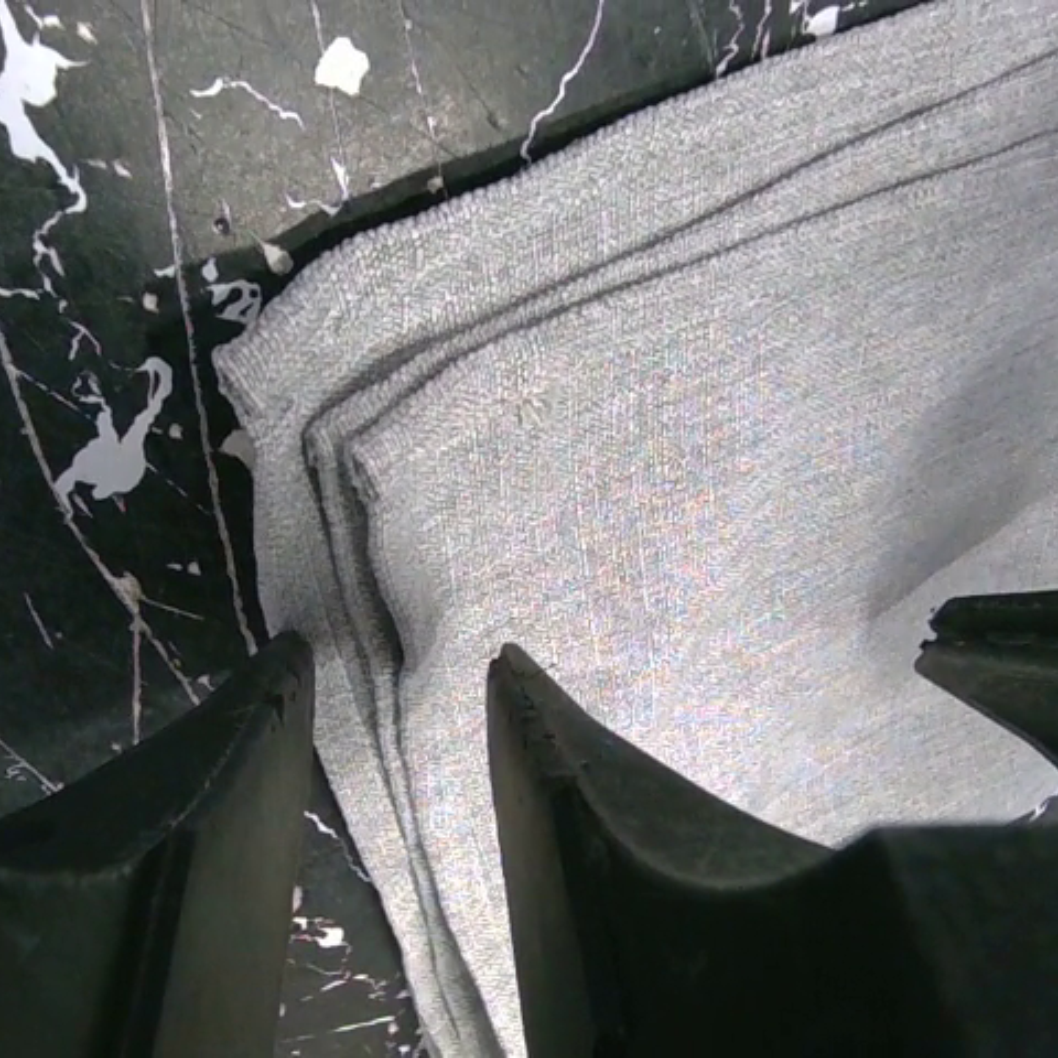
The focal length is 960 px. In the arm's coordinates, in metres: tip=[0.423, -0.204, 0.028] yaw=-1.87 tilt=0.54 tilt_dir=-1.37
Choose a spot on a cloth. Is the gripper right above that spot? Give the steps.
Cloth: pixel (801, 373)
Spot straight below the gripper: (373, 623)
Gap right in the image: about 0.083 m
Gap up in the image: about 0.027 m
Image right, in the arm's axes = (cos(yaw), sin(yaw)) = (cos(-1.87), sin(-1.87)) = (-0.295, -0.956)
Image up, in the arm's axes = (-sin(yaw), cos(yaw)) = (0.956, -0.295)
Move = gap right * image right + gap up * image up = 0.083 * (-0.295, -0.956) + 0.027 * (0.956, -0.295) = (0.001, -0.087) m
New position = tip + move = (0.423, -0.204) + (0.001, -0.087) = (0.424, -0.291) m
Length of the move = sqrt(0.001^2 + (-0.087)^2) = 0.087 m
Lined up (within 0.02 m)? 0.087 >= 0.02, so no
